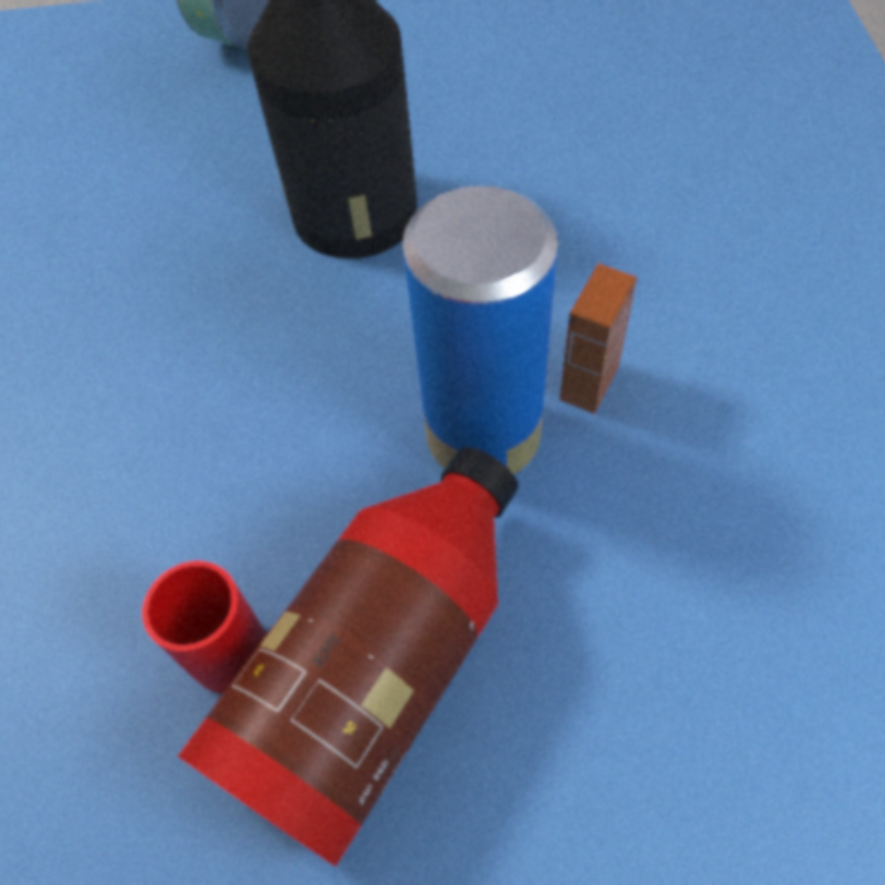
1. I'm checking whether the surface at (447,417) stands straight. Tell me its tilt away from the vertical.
0°.
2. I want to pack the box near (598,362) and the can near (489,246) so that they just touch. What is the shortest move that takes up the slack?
1.5 centimeters.
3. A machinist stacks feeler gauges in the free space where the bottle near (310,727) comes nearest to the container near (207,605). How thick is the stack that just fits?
0.7 centimeters.
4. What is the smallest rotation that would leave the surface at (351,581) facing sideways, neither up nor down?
73°.
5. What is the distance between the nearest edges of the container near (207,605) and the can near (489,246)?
10.3 centimeters.
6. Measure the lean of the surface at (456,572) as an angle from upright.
54°.
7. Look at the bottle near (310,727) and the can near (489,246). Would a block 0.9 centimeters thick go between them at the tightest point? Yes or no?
No.
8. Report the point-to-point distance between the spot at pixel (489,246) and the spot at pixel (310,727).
16.8 centimeters.
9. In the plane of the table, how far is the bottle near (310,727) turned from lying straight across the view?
58°.
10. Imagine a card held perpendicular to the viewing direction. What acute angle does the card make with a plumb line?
59°.
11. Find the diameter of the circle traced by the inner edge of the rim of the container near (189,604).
3.0 centimeters.
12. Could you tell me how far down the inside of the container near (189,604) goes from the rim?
5.3 centimeters.
